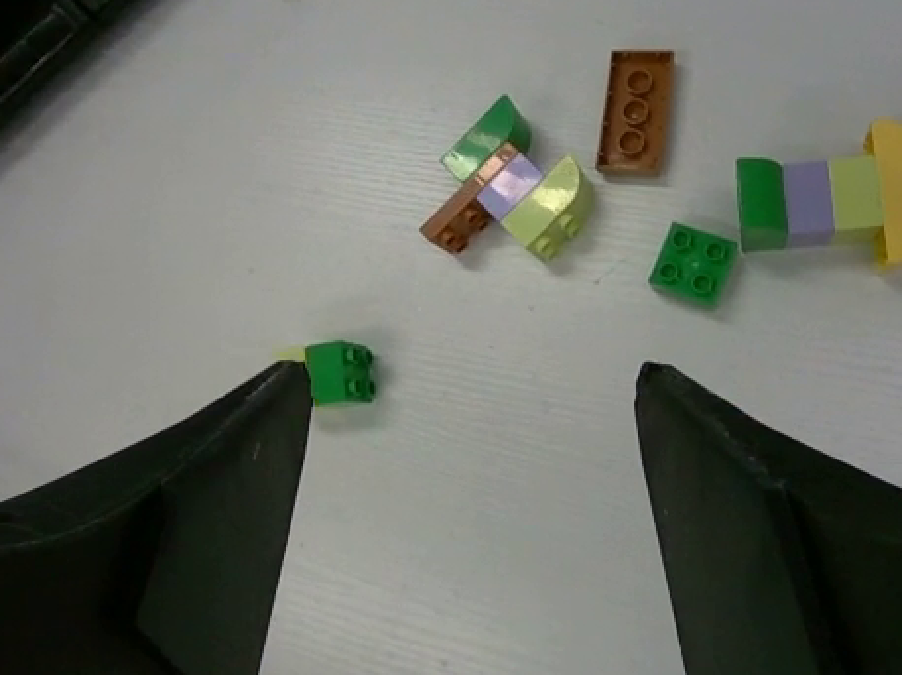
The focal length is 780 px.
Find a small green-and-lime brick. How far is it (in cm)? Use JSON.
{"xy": [339, 370], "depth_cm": 39.2}
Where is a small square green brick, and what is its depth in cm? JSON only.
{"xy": [696, 262], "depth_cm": 35.5}
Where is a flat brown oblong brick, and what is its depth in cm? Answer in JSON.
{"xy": [637, 111], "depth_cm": 38.9}
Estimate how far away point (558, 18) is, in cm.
42.0
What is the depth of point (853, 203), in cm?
32.6
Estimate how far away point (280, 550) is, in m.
0.131
